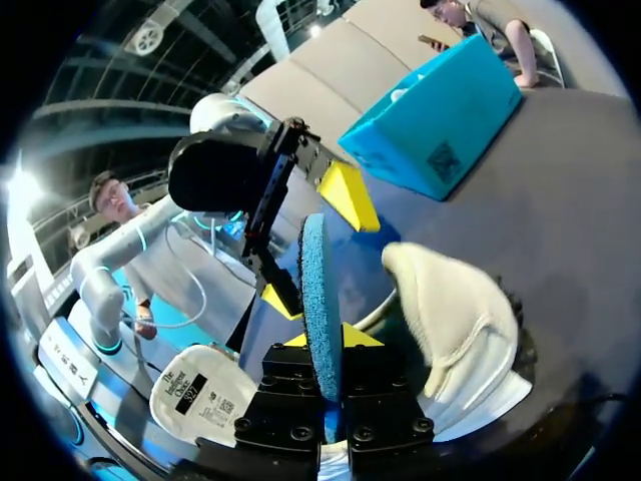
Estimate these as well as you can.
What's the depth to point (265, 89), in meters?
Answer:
~1.466 m
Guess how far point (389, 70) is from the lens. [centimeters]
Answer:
~155.5 cm
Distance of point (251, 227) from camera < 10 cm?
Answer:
no
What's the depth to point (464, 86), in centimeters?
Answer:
~18.7 cm
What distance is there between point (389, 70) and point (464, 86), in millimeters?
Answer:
~2127 mm
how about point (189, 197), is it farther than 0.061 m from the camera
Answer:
yes
